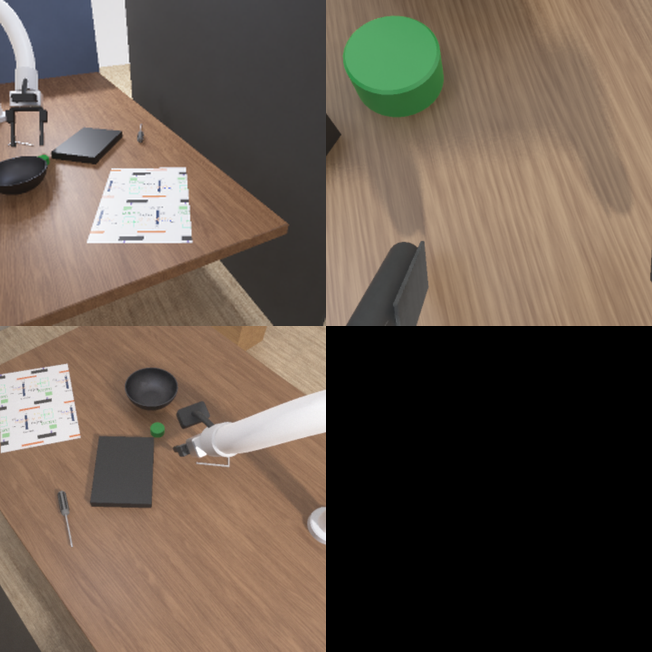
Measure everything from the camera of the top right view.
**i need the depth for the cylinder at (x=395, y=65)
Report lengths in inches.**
6.3

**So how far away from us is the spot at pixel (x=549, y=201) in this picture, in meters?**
0.162

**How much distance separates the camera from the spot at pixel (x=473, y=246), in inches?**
6.1

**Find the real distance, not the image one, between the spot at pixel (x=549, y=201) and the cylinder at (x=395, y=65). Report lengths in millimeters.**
82

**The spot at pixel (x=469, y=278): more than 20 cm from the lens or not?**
No

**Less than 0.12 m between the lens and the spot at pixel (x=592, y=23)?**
No

